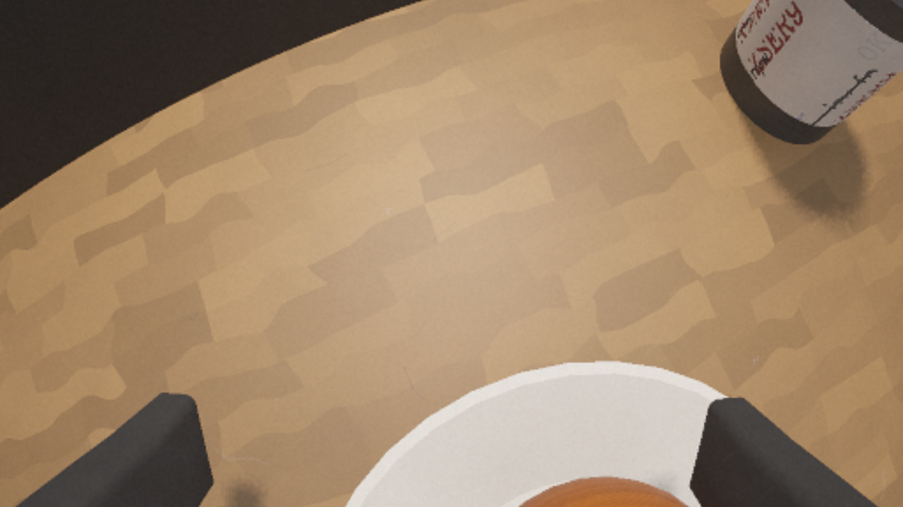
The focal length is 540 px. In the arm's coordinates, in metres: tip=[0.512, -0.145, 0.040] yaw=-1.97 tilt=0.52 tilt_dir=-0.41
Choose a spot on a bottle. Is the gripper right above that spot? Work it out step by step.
Bottle: pixel (828, 50)
Spot straight below the gripper: (450, 448)
Error right in the image ≈ 0.111 m
Error up in the image ≈ 0.108 m
Image right, in the arm's axes = (cos(yaw), sin(yaw)) = (cos(-1.97), sin(-1.97)) = (-0.389, -0.921)
Image up, in the arm's axes = (-sin(yaw), cos(yaw)) = (0.921, -0.389)
Move = error right × image right + error up × image up = 0.111 × (-0.389, -0.921) + 0.108 × (0.921, -0.389) = (0.056, -0.144) m
Target = tip + move = (0.512, -0.145) + (0.056, -0.144) = (0.568, -0.289) m
Distance to move = √(0.056² + (-0.144)²) = 0.155 m
Lined up (within 0.02 m)? 0.155 ≥ 0.02, so no
